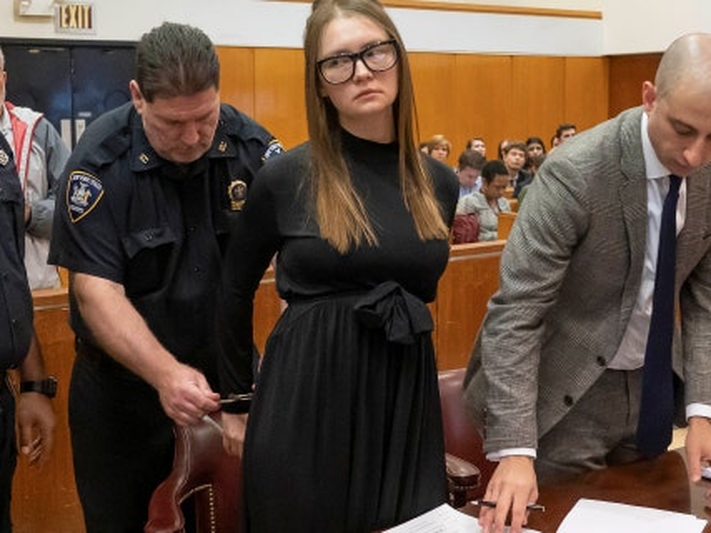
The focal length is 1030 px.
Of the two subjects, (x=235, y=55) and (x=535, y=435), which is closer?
(x=535, y=435)

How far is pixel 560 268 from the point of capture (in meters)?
1.89

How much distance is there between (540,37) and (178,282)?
1137 centimetres

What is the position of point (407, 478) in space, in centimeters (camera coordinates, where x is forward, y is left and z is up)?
(180, -9, -37)

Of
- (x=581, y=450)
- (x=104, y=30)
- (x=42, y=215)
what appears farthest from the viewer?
(x=104, y=30)

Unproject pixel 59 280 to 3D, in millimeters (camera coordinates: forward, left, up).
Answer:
(3931, 1137, -54)

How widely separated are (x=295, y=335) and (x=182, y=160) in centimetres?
69

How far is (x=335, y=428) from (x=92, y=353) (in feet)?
2.79

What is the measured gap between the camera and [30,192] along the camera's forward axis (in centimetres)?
379

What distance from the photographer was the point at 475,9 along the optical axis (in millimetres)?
12276

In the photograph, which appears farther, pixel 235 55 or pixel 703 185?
pixel 235 55

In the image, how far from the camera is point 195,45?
6.97 ft

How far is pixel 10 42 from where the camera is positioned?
9.10 metres

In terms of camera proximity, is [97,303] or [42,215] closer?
[97,303]

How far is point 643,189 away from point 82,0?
333 inches

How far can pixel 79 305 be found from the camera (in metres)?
2.27

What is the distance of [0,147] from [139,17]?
812cm

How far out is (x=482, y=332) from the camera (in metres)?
1.96

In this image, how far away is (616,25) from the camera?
13.2 m

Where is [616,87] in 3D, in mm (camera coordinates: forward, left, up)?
(13566, -3386, 2322)

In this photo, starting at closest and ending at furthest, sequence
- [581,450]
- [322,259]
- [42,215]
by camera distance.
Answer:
[322,259], [581,450], [42,215]

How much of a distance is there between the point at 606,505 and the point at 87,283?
1.14 metres

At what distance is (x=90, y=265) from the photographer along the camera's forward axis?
7.26ft
